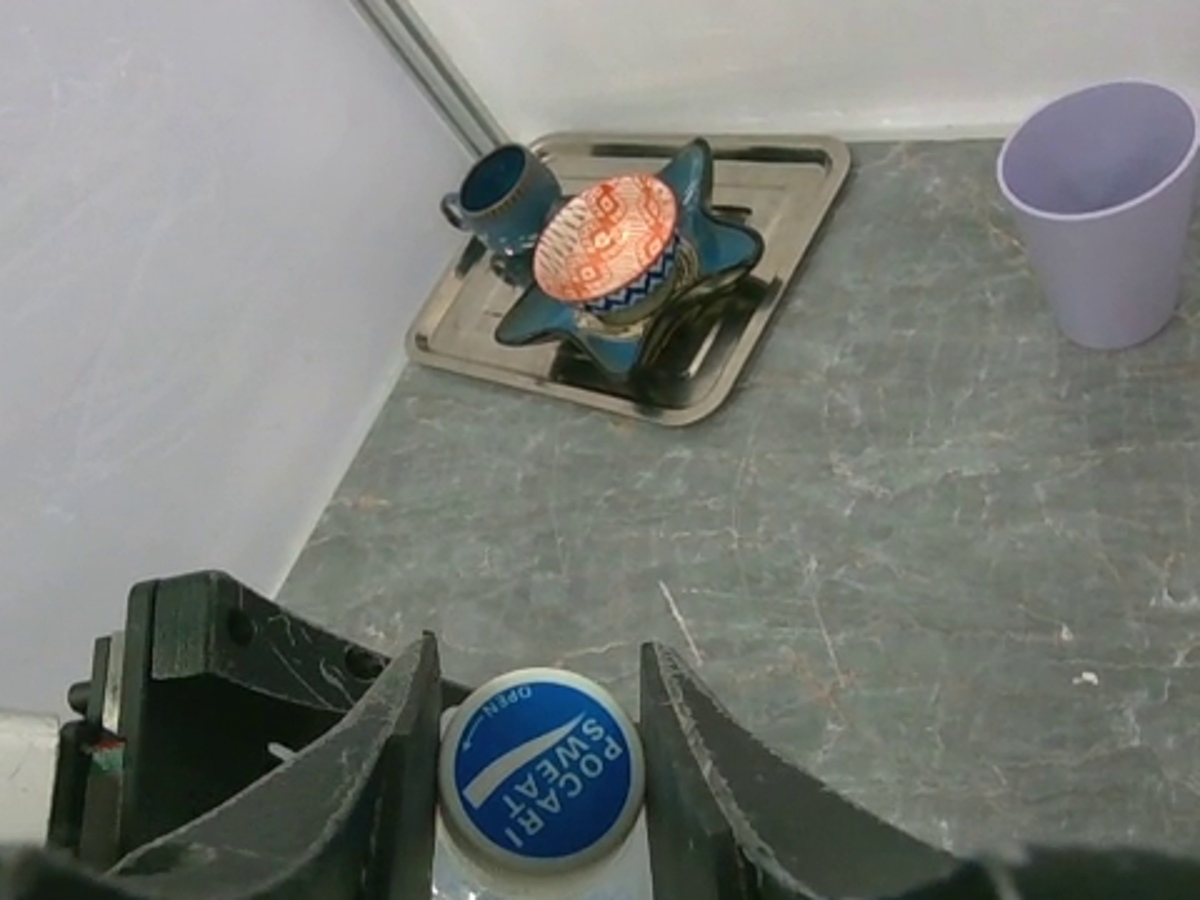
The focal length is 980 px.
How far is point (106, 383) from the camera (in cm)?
75.9
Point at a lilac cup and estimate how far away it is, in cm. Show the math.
Position in the image: (1098, 171)
Endpoints: (1076, 94), (1167, 318)
Size in the image = sqrt((1167 - 1076)**2 + (318 - 94)**2) = 242 px
Real size ~ 13.1 cm
Depth = focal length * real size / size in the image = 980 * 13.1 / 242 = 53.0 cm
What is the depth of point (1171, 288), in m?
0.514
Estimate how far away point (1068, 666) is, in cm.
48.9
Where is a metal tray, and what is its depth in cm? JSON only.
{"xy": [776, 183], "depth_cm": 74.6}
